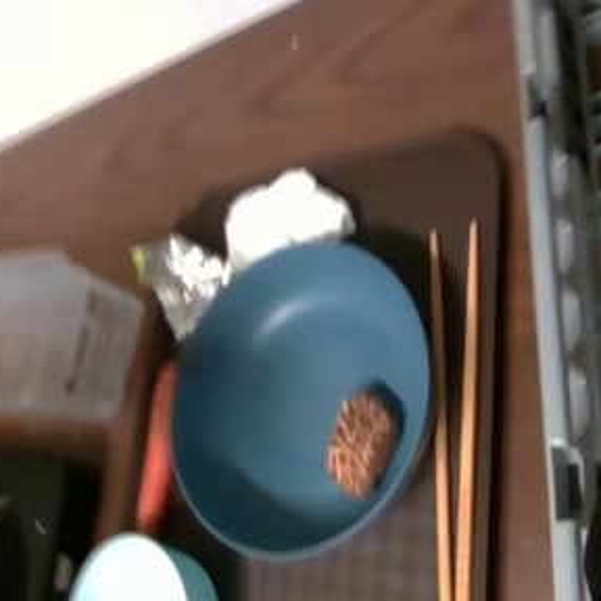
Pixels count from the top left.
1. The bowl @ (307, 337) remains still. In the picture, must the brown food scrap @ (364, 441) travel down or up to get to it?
Up.
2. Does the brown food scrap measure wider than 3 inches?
No.
